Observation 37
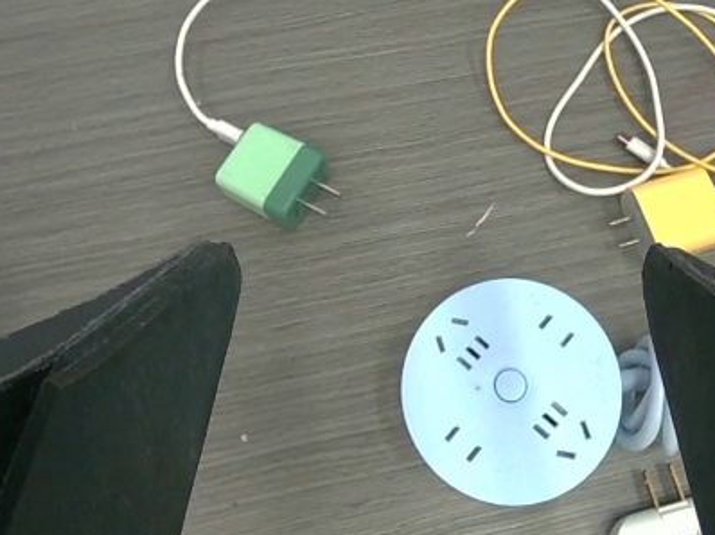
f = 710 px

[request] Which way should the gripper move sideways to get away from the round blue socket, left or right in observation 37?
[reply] Left.
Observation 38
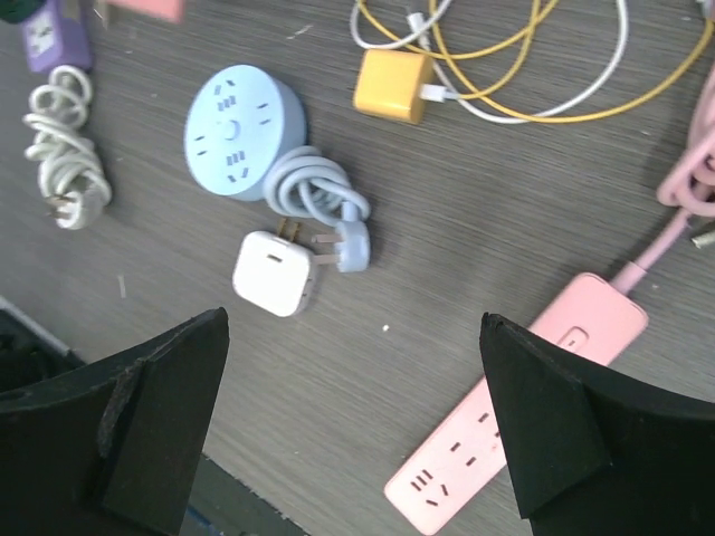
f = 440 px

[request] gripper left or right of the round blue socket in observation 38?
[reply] Right.
